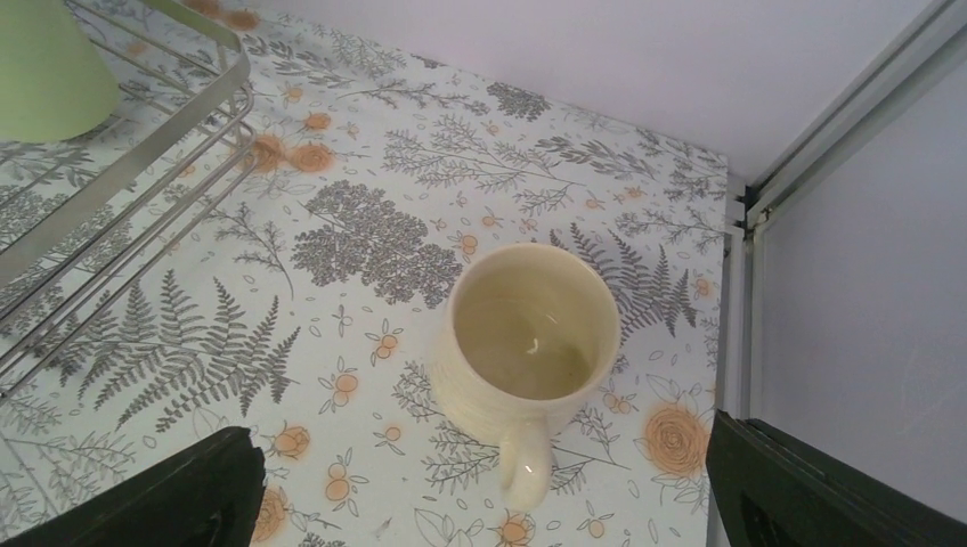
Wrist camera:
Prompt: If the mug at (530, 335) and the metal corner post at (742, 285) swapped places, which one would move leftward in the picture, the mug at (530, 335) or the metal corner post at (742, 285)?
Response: The metal corner post.

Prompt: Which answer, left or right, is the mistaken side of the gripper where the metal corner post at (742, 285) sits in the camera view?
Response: Left.

